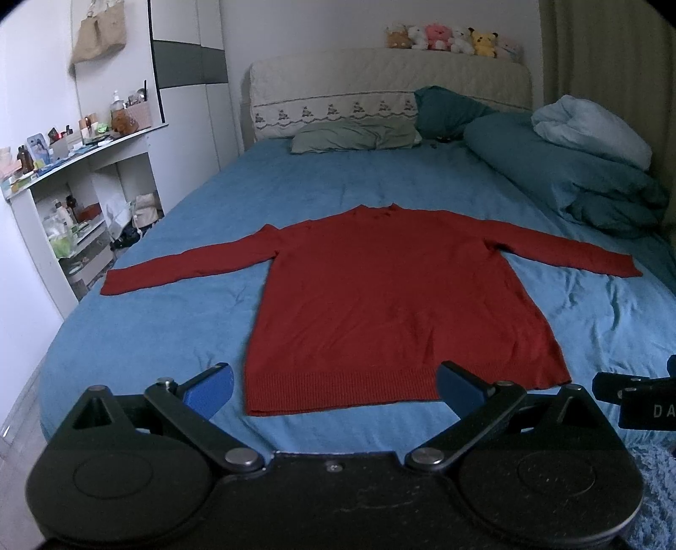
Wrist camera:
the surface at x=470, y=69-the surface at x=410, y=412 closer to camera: the surface at x=410, y=412
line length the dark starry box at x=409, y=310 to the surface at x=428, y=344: not in frame
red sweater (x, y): x=380, y=296
